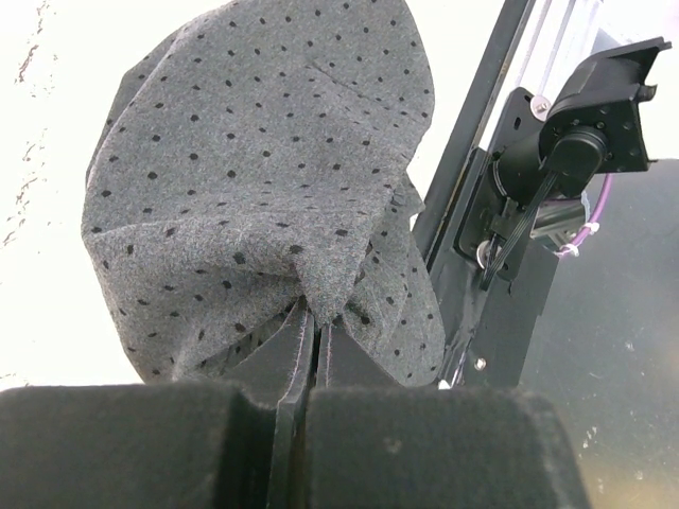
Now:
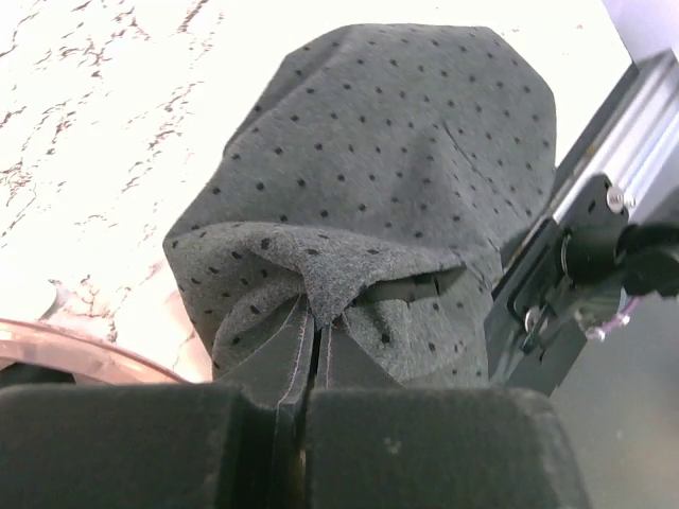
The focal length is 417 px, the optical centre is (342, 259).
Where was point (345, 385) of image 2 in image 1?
on the gripper
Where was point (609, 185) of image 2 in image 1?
[530, 96]
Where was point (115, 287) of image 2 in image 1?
[18, 342]
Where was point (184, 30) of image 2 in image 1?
[20, 77]
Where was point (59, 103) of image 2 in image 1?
out of view
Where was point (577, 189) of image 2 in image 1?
[498, 110]
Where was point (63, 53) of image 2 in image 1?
out of view
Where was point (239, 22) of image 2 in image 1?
[77, 54]
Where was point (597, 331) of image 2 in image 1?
[568, 247]
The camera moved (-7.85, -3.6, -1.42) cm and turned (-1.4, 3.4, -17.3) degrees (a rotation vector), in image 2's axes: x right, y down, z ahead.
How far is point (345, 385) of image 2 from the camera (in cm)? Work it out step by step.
Same point in image 1: it moves with the camera, so can't triangulate
Depth ≈ 7.7 cm
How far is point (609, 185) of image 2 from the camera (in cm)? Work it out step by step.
Same point in image 1: (530, 96)
Lens distortion: small
Without the rotation = (530, 96) rotated by (1.4, -3.4, 17.3) degrees = (543, 148)
Disparity in x = 543 - 609 = -66 px
Pixels from centre = 543 - 342 = 201 px
Depth = (focal length · move right - pixels from centre · move ahead) / disparity = (417 · (-7.85) - 201 · (-1.42)) / (-66) = (-3273.45 - (-285.42)) / (-66) = -2988.03 / (-66) = 45.3 cm
